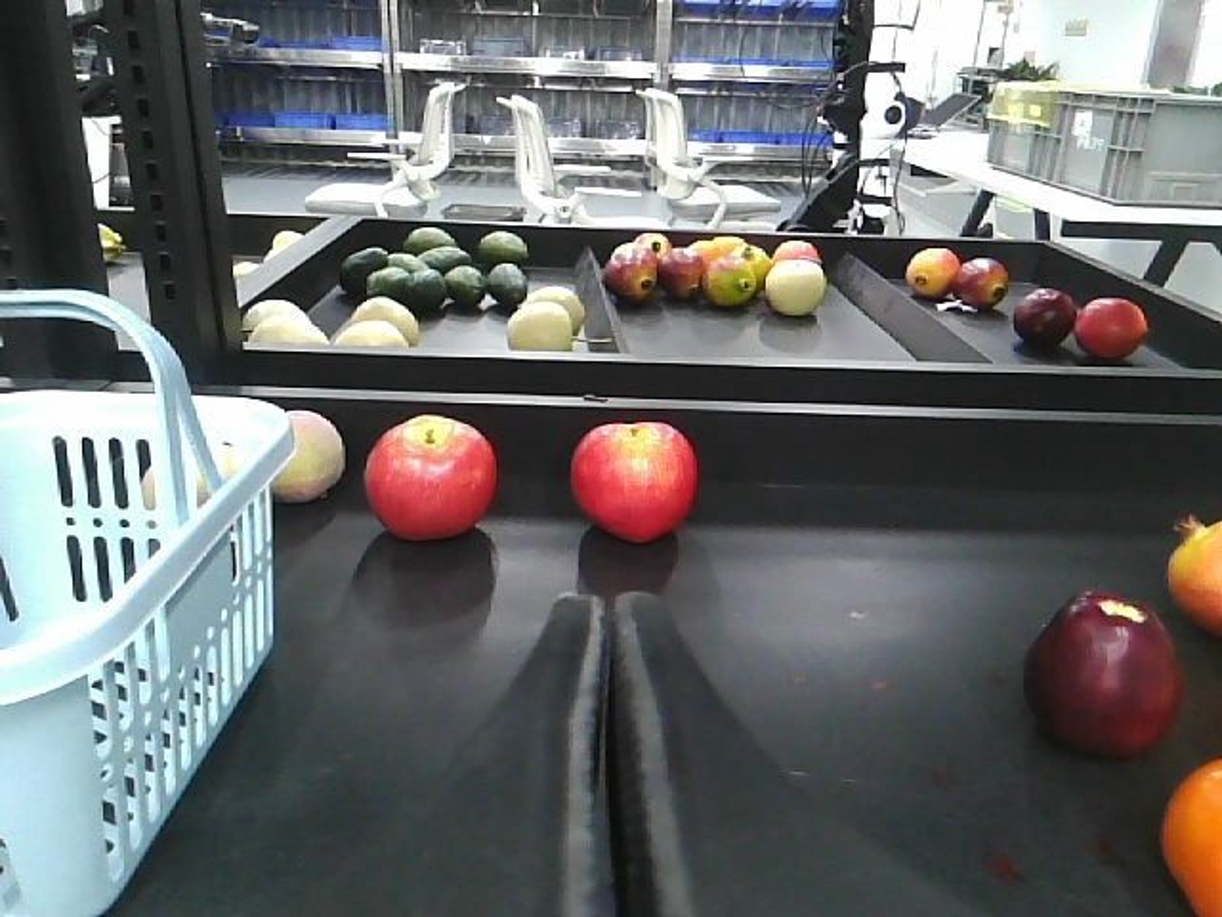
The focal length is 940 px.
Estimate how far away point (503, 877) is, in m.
0.061
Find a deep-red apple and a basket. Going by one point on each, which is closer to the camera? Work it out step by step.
Deep-red apple: at (634, 469), depth ≈ 69.8 cm
Basket: at (138, 602), depth ≈ 36.8 cm
Compare the depths: 36.8 < 69.8
Answer: basket
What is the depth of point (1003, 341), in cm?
126.0
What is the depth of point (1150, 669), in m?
0.489
